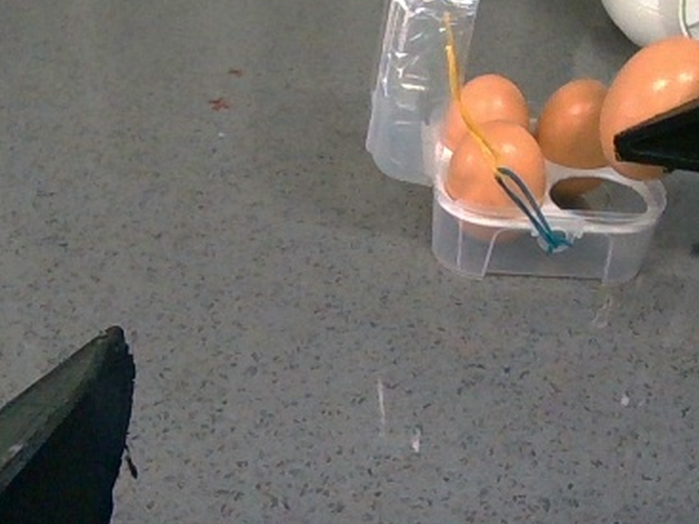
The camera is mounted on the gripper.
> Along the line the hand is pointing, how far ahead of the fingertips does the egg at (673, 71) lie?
It's 19.2 centimeters.
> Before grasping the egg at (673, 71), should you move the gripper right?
Yes
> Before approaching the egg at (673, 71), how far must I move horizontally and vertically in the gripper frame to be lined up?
It's 10.4 centimeters right and 3.2 centimeters down in the gripper's frame.
